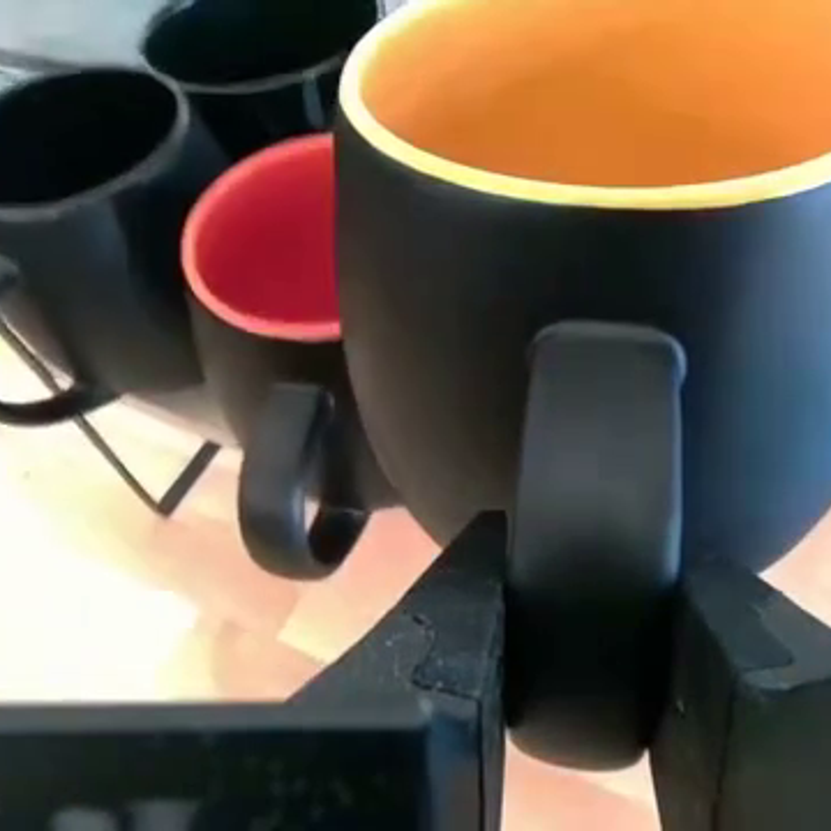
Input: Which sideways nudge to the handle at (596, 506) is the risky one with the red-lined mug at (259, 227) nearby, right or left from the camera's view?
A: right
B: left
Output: B
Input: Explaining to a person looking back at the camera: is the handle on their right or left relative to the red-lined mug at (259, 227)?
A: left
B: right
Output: A
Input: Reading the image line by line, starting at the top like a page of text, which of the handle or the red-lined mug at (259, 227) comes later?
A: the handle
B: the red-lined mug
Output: A
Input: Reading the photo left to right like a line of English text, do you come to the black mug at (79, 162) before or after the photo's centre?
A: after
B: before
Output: B
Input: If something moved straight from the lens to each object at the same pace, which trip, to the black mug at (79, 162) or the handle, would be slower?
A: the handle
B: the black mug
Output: B
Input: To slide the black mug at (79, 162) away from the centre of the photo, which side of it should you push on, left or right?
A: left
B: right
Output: B
